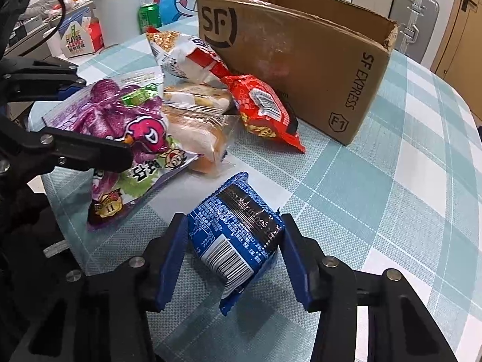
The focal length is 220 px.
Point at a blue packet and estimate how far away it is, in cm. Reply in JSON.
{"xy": [235, 232], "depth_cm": 11.1}
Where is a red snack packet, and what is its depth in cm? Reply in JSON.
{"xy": [265, 117], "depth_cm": 16.8}
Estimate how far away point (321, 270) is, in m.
0.072
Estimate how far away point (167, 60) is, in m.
0.220
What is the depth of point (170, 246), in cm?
8.7
